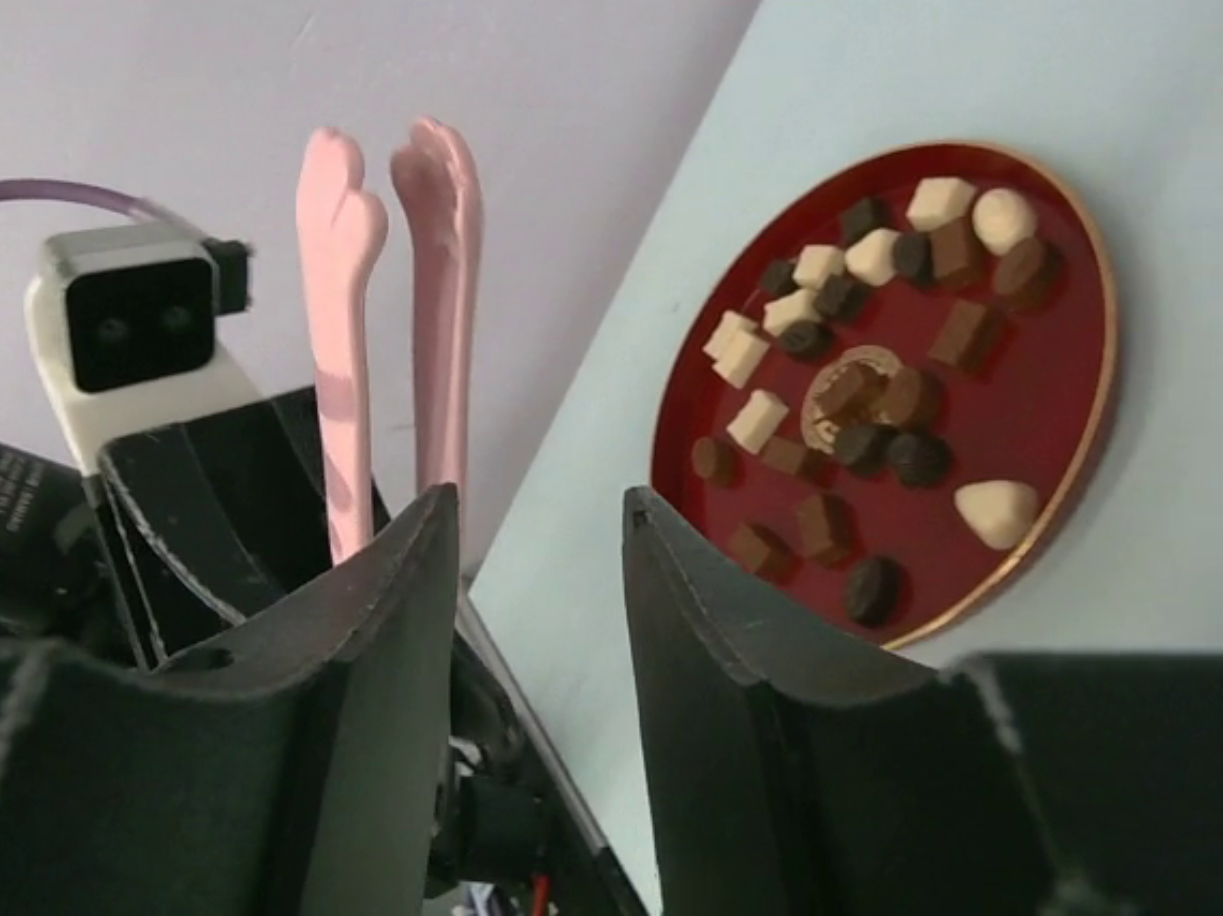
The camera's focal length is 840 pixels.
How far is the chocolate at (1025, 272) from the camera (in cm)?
39.7
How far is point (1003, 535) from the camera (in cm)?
36.3
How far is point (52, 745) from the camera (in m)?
0.035
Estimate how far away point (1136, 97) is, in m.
0.401
